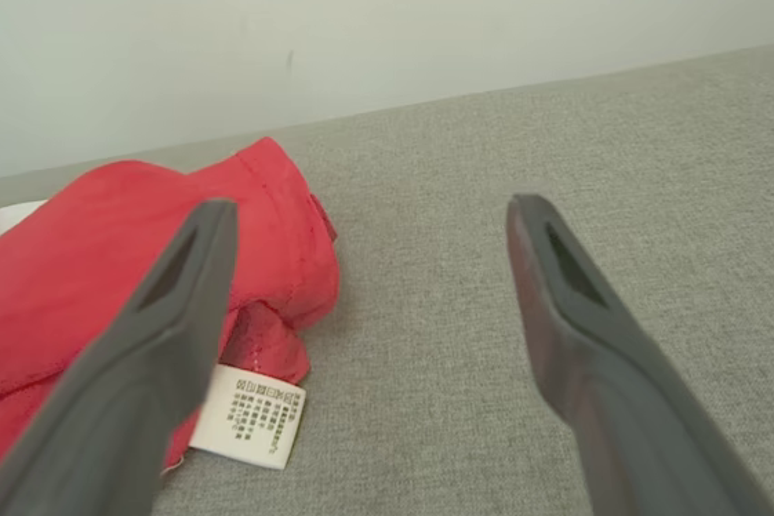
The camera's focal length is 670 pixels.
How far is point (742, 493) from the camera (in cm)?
6.2
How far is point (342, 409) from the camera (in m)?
0.222
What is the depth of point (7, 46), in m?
0.599
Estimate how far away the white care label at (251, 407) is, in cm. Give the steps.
True size ≈ 2.7 cm
Opposite edges: (237, 460), (261, 375)
Size in pixels = √((261 - 237)² + (460 - 375)²) = 88 px
Depth = focal length · true size / size in pixels = 670 · 2.7 / 88 = 20.6 cm
